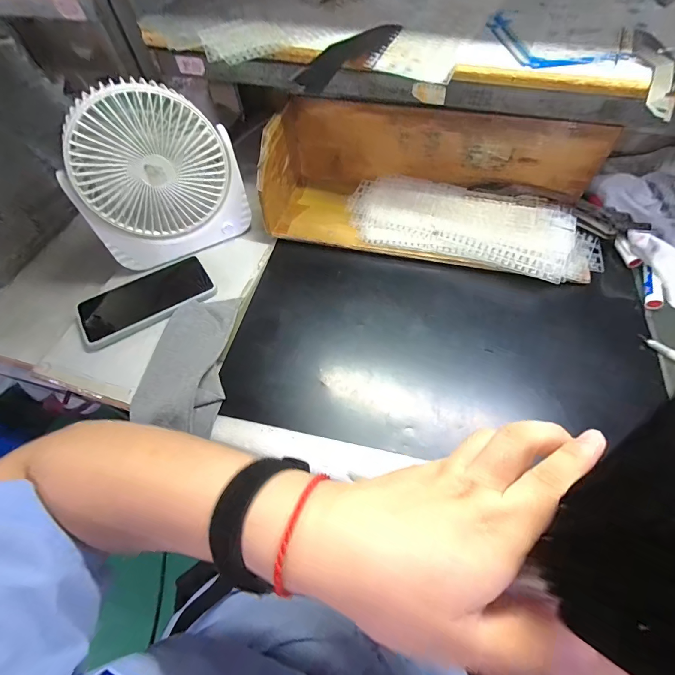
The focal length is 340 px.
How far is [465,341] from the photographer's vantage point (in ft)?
1.323

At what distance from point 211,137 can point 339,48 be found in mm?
175

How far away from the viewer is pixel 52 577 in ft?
0.635

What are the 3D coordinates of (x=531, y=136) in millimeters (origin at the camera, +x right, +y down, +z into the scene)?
(255, -264, 451)

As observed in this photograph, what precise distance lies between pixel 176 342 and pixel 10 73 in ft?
1.596

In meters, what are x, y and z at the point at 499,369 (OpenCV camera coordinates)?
(0.178, 0.035, 0.379)

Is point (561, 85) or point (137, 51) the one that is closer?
point (561, 85)

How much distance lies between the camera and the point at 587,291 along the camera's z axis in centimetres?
44.2

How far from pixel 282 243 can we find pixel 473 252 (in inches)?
10.24

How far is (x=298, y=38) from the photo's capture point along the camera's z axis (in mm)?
387

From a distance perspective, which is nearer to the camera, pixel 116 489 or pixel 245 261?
pixel 116 489

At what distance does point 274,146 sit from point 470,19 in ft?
0.875

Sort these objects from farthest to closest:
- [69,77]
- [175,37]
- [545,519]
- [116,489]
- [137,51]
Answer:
[69,77] > [137,51] > [175,37] > [116,489] > [545,519]

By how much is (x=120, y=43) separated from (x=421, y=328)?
539 millimetres

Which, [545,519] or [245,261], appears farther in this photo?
[245,261]

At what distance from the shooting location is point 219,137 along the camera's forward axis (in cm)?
41.5

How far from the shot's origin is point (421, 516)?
16.9cm

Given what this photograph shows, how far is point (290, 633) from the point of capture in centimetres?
33.0

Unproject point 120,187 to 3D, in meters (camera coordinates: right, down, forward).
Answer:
(-0.254, -0.176, 0.403)

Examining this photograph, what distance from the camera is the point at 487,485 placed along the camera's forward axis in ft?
0.578

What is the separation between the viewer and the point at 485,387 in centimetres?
36.8

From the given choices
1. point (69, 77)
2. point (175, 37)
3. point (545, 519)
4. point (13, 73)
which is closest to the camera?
point (545, 519)

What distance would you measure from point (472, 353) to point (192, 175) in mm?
404
